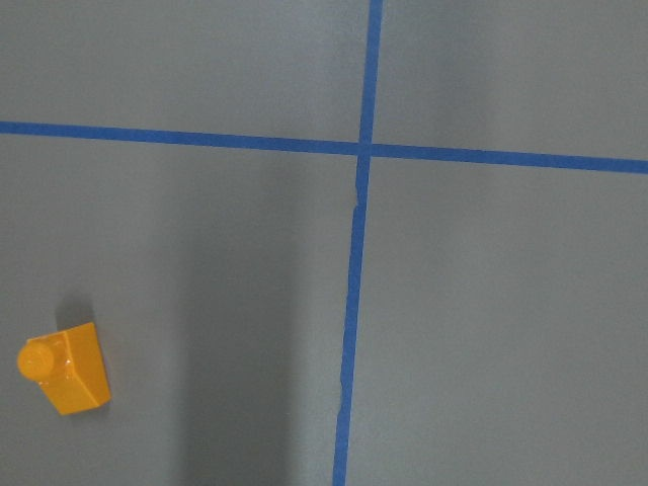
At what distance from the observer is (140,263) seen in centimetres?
37.0

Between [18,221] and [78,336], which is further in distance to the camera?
[18,221]

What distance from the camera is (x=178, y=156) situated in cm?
36.9

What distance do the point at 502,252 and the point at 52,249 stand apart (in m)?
0.354

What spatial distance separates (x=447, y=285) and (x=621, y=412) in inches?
6.32

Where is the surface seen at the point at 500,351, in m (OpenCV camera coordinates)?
(0.133, 0.084, 0.355)

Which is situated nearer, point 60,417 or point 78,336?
point 78,336

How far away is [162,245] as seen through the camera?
0.369 metres

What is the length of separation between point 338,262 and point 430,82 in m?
0.155

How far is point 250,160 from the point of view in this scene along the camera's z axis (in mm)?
366

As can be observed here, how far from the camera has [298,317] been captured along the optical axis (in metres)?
0.363

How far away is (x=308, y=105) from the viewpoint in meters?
0.364

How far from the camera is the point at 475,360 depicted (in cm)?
35.6

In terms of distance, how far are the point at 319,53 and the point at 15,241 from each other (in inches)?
11.24

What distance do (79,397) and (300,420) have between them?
0.540 feet

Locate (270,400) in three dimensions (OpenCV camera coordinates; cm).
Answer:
(-4.2, 12.4, 36.4)

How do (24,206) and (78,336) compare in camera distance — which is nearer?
(78,336)

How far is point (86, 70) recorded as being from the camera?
14.72 inches

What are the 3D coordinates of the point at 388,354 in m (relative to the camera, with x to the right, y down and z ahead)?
(0.048, 0.087, 0.360)

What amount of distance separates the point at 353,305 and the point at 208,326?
115 millimetres

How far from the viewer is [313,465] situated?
362mm
